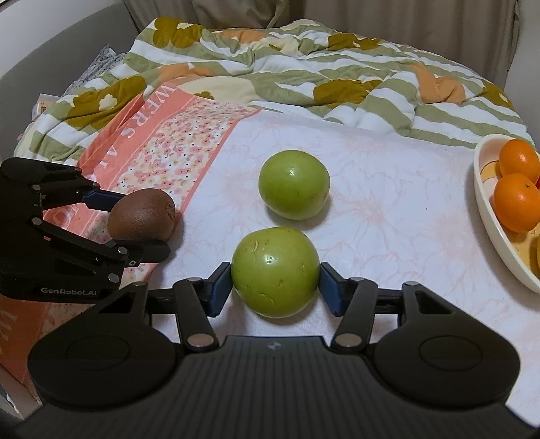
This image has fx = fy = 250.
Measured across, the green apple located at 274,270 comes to 4.6 cm.
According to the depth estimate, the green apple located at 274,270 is 11.9 cm from the camera.
